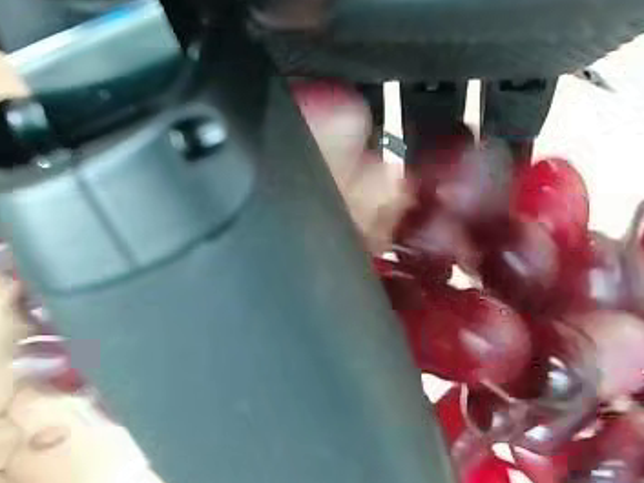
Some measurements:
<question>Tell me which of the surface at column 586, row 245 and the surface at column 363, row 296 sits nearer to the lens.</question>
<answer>The closer one is the surface at column 363, row 296.</answer>
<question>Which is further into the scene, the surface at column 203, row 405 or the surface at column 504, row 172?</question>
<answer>The surface at column 504, row 172, it's more distant.</answer>
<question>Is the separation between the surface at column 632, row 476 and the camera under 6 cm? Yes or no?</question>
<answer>No</answer>
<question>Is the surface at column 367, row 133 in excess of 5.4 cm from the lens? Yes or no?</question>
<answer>Yes</answer>
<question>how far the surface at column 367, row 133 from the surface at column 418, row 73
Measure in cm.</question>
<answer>It comes to 3.5 cm.</answer>
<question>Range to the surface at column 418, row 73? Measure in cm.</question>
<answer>Close to 9.1 cm.</answer>
